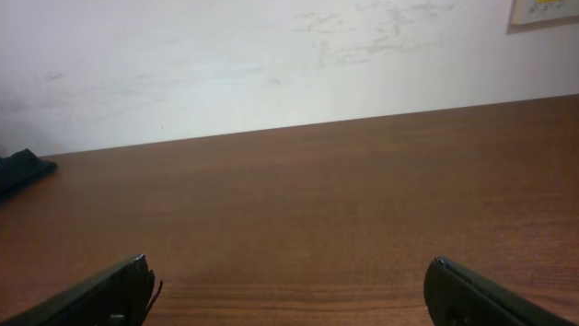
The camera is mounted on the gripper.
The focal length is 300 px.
I'd like to know which is nearer the camera: pixel x=168, y=43 or pixel x=232, y=231.

I'd say pixel x=232, y=231.

I'd like to know which is nearer the camera: pixel x=352, y=144 or pixel x=320, y=116.

I'd say pixel x=352, y=144.

I'd like to know which is nearer the camera: pixel x=459, y=21 or pixel x=173, y=144.

I'd say pixel x=459, y=21.

Let me know the depth of pixel x=259, y=95. In inches, please.

The camera is 23.6in from pixel x=259, y=95.

What's the as-the-crow-flies distance from pixel x=459, y=21 to pixel x=232, y=231 (inches)?

About 19.9in, straight-line.

Please compute the straight-line distance between pixel x=259, y=95 and pixel x=352, y=144. In inches, please.

8.4in

